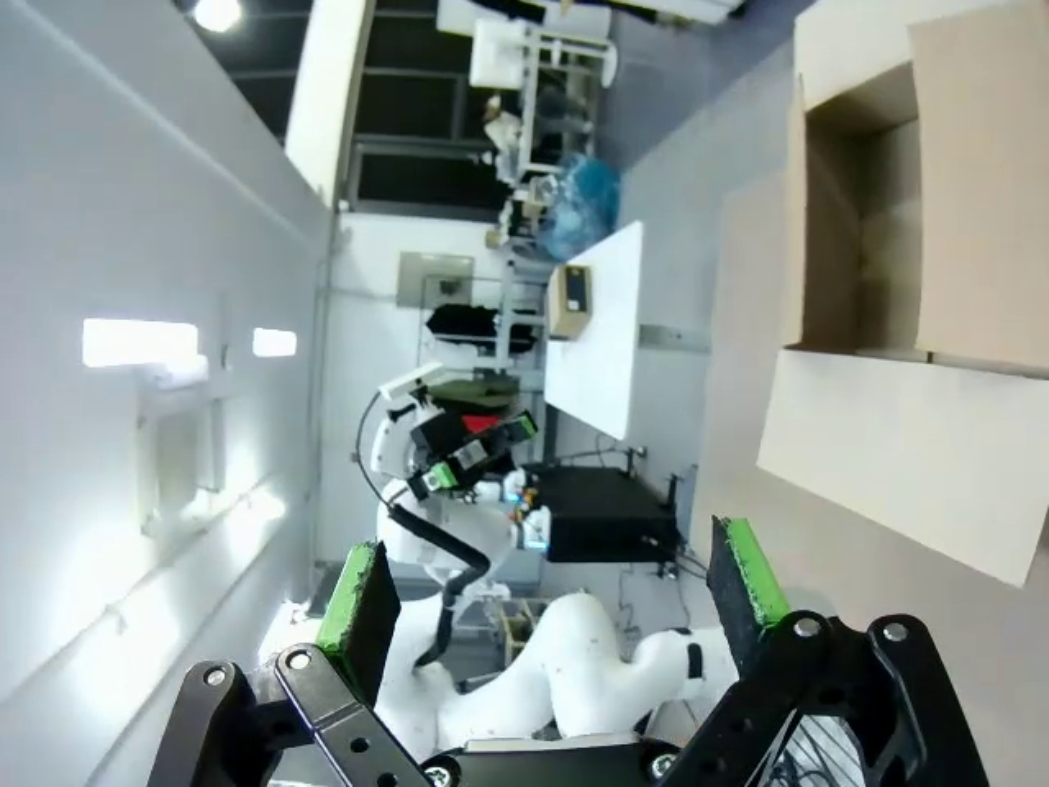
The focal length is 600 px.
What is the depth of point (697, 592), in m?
2.51
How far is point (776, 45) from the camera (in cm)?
198.2
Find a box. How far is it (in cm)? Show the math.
Pixel: (569, 291)
Endpoints: (569, 266), (569, 338)
Size in pixels = 338 − 266 = 72 px
Actual size ≈ 23.4 cm
Depth = focal length × actual size / size in pixels = 600 × 23.4 / 72 = 195.0 cm
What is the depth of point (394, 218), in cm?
481.8
